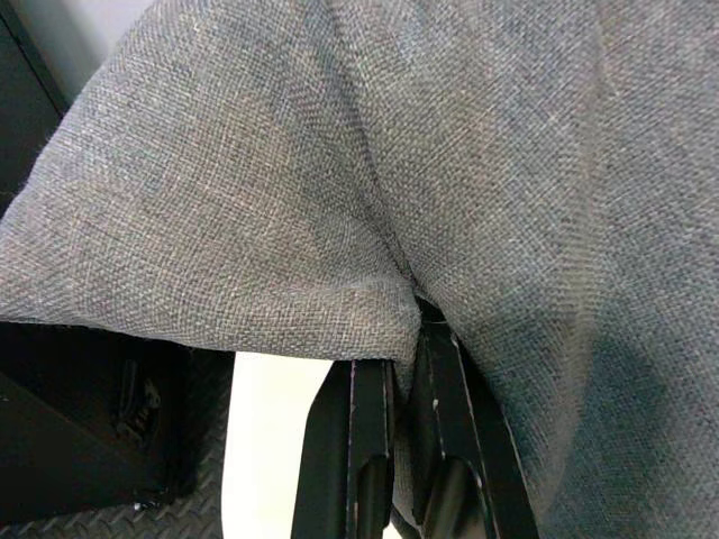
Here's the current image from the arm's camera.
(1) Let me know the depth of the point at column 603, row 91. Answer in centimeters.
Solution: ~7.0 cm.
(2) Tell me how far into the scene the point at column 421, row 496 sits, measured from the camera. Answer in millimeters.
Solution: ~71 mm.
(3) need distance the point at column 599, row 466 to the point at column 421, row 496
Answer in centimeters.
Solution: ~3.9 cm.
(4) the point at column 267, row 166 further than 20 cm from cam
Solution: No.
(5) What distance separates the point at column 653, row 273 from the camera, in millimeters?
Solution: ~74 mm.
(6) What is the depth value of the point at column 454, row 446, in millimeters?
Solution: ~66 mm.
